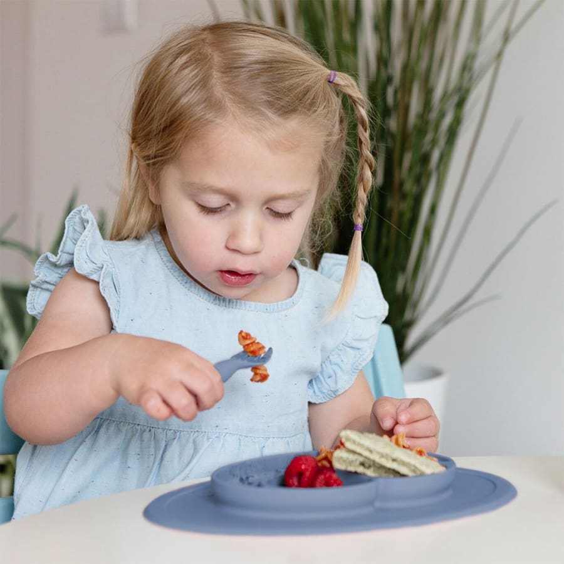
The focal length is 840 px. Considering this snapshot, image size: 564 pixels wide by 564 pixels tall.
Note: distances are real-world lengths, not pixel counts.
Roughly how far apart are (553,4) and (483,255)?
64cm

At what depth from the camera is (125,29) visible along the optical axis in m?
2.70

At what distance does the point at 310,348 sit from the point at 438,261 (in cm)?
118

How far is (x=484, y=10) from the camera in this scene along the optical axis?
208 cm

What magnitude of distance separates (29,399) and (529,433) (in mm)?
1638

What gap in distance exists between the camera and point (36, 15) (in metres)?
2.88

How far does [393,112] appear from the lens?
1977mm

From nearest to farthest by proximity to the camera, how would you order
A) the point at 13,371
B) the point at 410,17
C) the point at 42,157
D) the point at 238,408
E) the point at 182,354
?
the point at 182,354 < the point at 13,371 < the point at 238,408 < the point at 410,17 < the point at 42,157

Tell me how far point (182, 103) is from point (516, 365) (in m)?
1.47

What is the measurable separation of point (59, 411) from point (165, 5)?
6.71 feet

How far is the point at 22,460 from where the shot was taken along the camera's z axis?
99 cm

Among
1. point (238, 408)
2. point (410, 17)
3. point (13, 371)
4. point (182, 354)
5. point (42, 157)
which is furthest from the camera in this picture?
point (42, 157)

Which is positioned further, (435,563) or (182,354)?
(182,354)

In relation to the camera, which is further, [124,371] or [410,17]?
[410,17]

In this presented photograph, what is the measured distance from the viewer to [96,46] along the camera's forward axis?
2777mm

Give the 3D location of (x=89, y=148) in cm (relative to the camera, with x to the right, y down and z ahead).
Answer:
(-64, -45, 282)

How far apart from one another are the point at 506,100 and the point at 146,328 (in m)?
1.43

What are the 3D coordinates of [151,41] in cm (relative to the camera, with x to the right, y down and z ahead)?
(-41, -76, 266)

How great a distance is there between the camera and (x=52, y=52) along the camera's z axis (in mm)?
2859

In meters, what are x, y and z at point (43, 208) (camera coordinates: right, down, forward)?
(-0.82, -0.25, 2.89)

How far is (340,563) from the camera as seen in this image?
0.52 meters

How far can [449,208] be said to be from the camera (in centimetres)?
223
